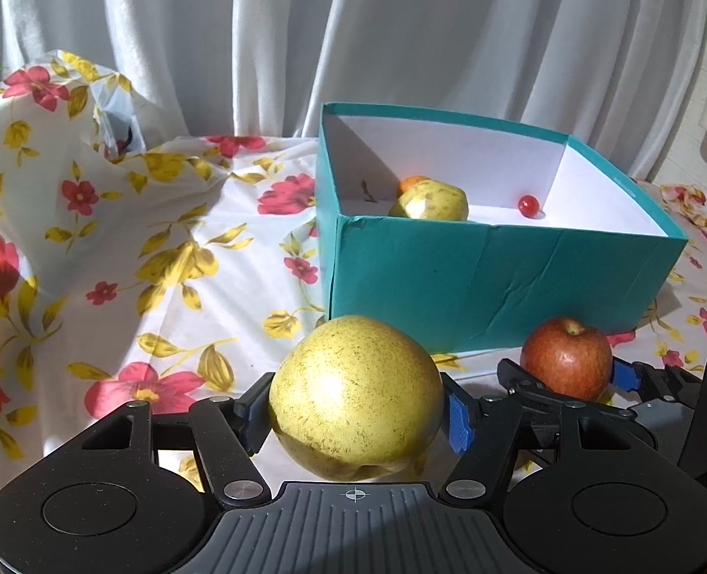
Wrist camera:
Operator: How far does the camera sit from the large yellow pear at pixel (355,400)?
Robot: Around 101 mm
Operator: Depth ordering question: the teal box at pixel (494,283) in front of the floral tablecloth at pixel (100,268) relative to the camera? (Y/N)
Robot: Y
Operator: what depth is the small red cherry tomato at pixel (528,204) at
Robot: Around 394 mm
Operator: i need the depth for the point at (362,234)
Robot: Around 177 mm
Operator: How far away from the viewer does the point at (328,350) sit?
Robot: Around 111 mm
Operator: the camera and the point at (449,146) less than 210 mm apart? (Y/N)
Robot: N
Operator: Length of the straight line joining the point at (489,482) and the floral tablecloth at pixel (100,268)?
Robot: Around 344 mm
